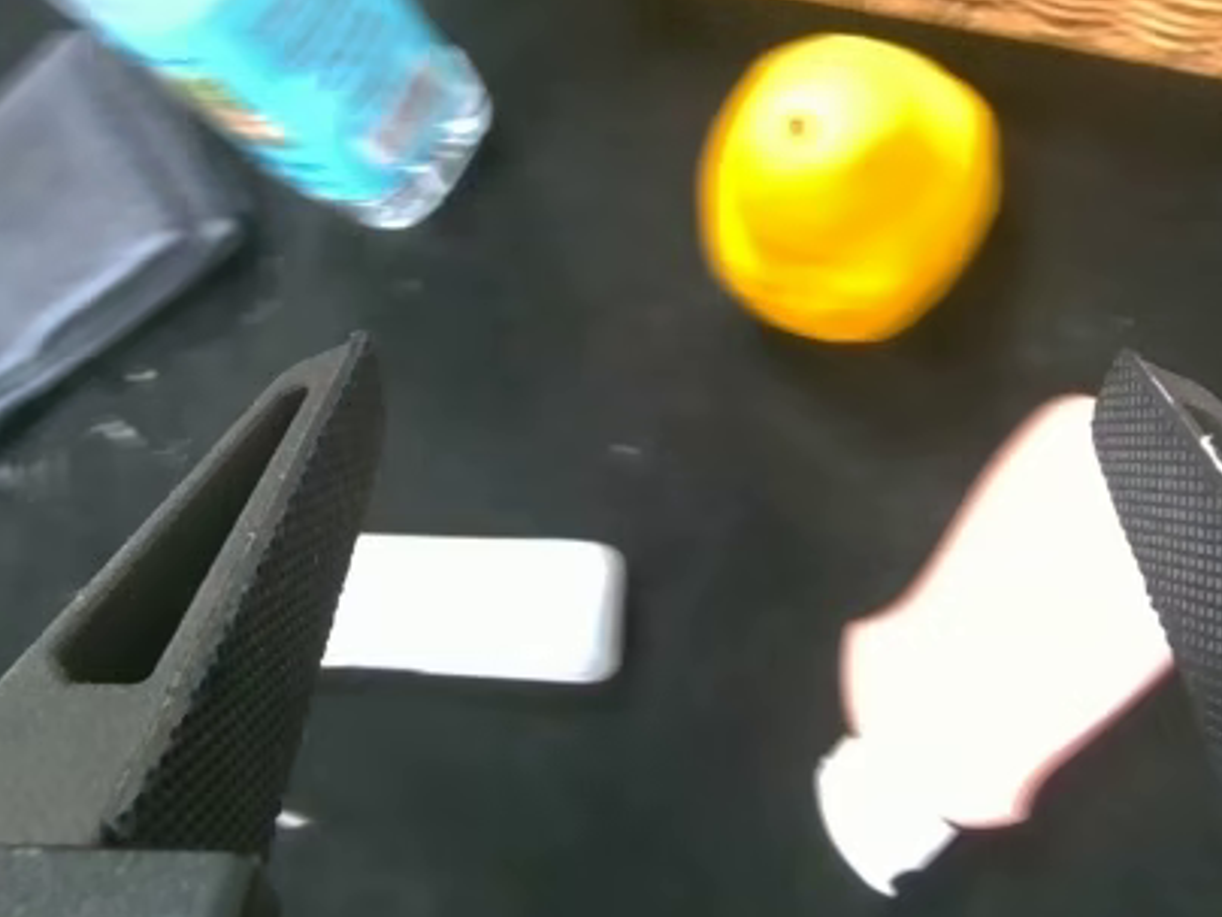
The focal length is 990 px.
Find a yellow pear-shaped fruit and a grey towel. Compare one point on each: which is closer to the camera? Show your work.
Yellow pear-shaped fruit: at (848, 186), depth ≈ 19.8 cm
Grey towel: at (62, 219), depth ≈ 29.9 cm
Compare the depths: 19.8 < 29.9
Answer: yellow pear-shaped fruit
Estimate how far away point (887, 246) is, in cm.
21.5
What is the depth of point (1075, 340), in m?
0.247
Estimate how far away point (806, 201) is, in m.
0.200
